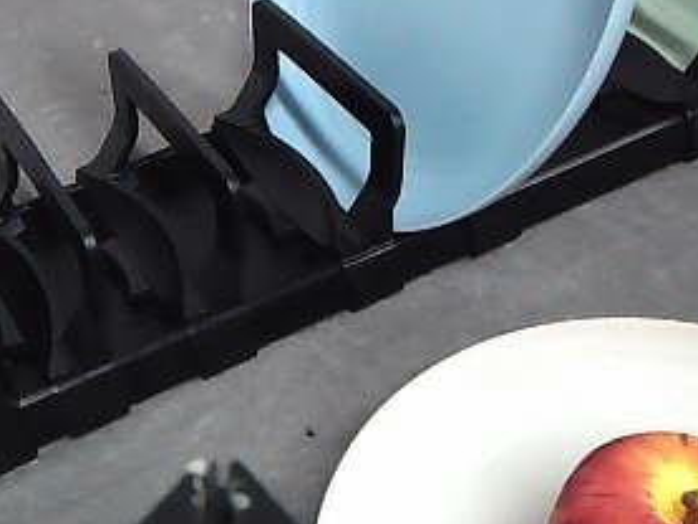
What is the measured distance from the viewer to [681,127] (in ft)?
1.588

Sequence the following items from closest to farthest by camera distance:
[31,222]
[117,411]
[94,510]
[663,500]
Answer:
[663,500]
[94,510]
[117,411]
[31,222]

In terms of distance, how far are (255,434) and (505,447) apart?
0.084 meters

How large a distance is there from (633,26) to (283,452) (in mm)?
264

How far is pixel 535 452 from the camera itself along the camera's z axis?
37.7cm

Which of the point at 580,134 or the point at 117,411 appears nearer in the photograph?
the point at 117,411

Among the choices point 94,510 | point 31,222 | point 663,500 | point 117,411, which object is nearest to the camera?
point 663,500

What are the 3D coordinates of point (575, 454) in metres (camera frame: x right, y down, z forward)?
(0.071, 0.062, 0.375)

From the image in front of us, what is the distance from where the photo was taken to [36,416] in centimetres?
38.0

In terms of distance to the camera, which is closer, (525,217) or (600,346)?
(600,346)

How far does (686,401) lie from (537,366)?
4.8 centimetres

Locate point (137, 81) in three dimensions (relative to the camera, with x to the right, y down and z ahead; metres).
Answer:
(-0.079, -0.068, 0.425)

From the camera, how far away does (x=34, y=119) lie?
21.08 inches

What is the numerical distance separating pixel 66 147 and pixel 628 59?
25.2cm

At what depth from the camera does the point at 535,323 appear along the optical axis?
0.431m

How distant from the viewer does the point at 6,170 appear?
0.434 m

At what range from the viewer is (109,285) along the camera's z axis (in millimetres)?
424

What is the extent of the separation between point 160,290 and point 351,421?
3.42 inches

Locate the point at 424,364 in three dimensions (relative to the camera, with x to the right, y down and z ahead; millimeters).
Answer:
(27, 37, 418)

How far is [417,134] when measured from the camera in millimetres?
446

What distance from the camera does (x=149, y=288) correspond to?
42.1 centimetres

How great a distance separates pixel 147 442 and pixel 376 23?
0.651 ft

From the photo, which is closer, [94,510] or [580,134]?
[94,510]
